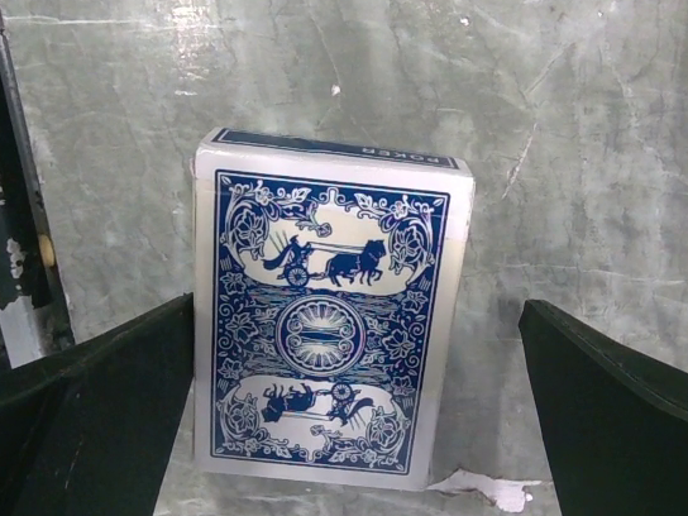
Which is more close to camera, the surface at (33, 244) or the surface at (602, 110)?
A. the surface at (33, 244) B. the surface at (602, 110)
Answer: B
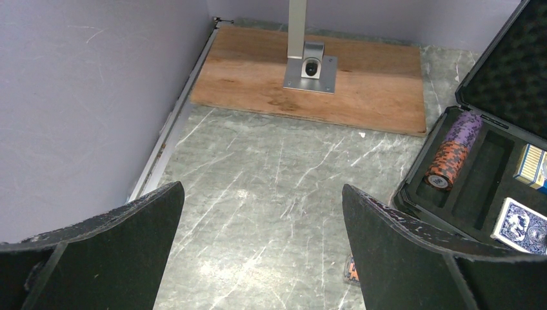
Which is more close to camera, the surface at (319, 121) or the surface at (340, 253)?
A. the surface at (340, 253) B. the surface at (319, 121)
Answer: A
